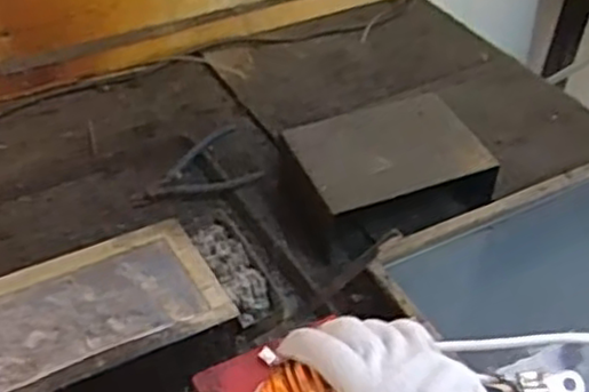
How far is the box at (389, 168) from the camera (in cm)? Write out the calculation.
Endpoints: (296, 216), (480, 139)
Physical size ≈ 23.0 cm
Size in pixels = √((480 - 296)² + (216 - 139)²) = 199 px
Focal length ≈ 780 px
Distance = focal length × physical size / size in pixels = 780 × 23.0 / 199 = 90.2 cm
